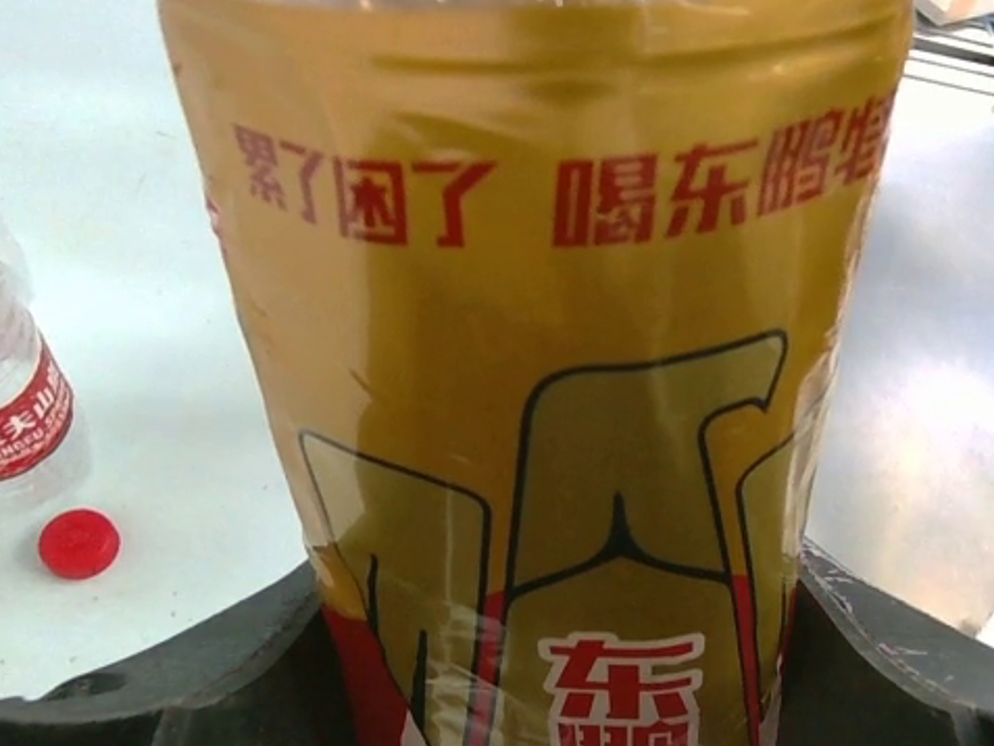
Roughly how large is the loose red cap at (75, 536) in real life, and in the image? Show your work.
Physical size ≈ 3.4 cm
Opposite edges: (63, 513), (95, 576)
Size in the image = √((95 - 63)² + (576 - 513)²) = 71 px
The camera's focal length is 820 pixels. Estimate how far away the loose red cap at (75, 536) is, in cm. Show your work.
Depth = focal length × physical size / size in the image = 820 × 3.4 / 71 = 39.3 cm
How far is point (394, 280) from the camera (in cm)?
6.3
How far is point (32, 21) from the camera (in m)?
0.538
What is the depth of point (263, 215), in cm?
6.5
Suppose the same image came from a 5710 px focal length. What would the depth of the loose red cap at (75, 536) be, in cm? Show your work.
Depth = focal length × physical size / size in the image = 5710 × 3.4 / 71 = 273.4 cm
